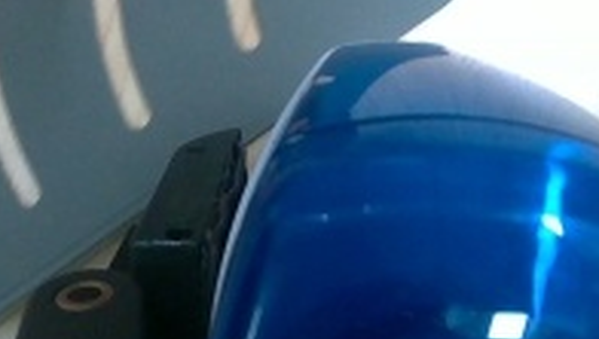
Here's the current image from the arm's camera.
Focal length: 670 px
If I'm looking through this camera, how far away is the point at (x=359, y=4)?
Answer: Its depth is about 0.202 metres.
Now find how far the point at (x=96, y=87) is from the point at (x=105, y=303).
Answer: 0.136 metres
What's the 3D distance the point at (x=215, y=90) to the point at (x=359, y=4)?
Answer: It comes to 0.051 metres.
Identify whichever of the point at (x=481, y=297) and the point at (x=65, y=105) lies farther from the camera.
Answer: It would be the point at (x=65, y=105).
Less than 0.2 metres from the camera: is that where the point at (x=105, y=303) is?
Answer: yes
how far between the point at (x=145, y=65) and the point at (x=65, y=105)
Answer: roughly 0.027 metres
